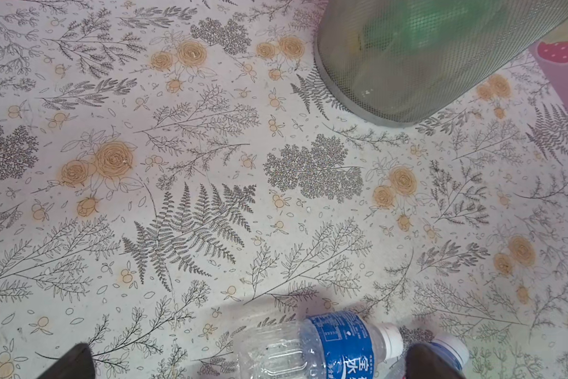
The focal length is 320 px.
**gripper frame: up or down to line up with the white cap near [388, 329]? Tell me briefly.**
The gripper should go down.

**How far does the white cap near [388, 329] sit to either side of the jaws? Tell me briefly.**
Looks like 128 mm right.

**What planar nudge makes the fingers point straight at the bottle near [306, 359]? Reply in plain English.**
Needs 43 mm right and 163 mm down to point at the bottle near [306, 359].

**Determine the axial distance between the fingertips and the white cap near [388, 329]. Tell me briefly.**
About 149 mm along the axis.

